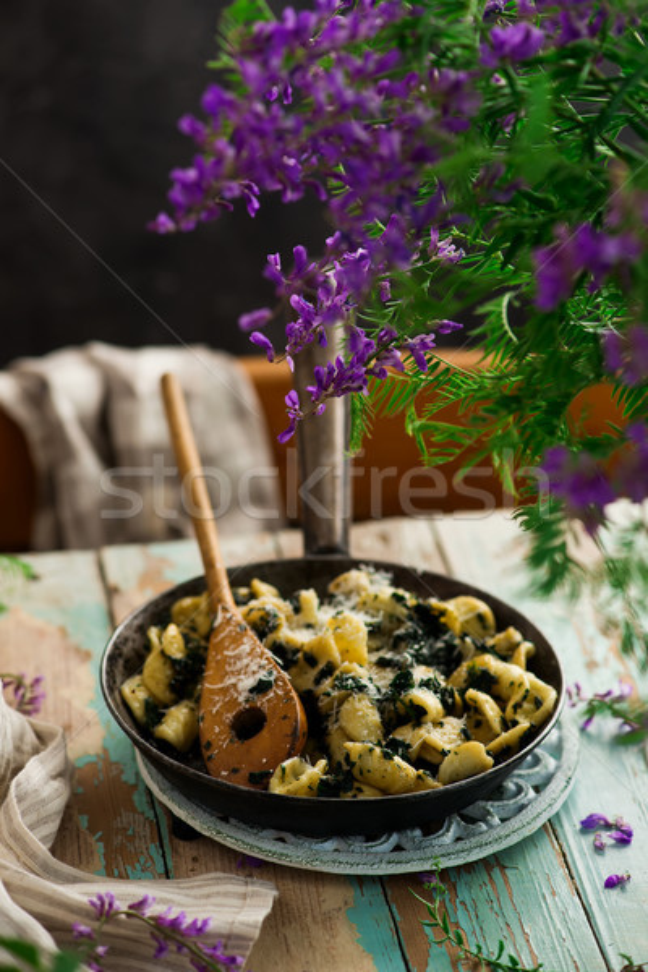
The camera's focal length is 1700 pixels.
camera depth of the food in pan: 894 mm
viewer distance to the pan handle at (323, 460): 1082 mm
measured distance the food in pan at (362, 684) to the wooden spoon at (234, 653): 75 mm
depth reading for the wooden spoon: 921 mm
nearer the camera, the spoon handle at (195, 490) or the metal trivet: the metal trivet
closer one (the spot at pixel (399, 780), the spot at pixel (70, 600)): the spot at pixel (399, 780)
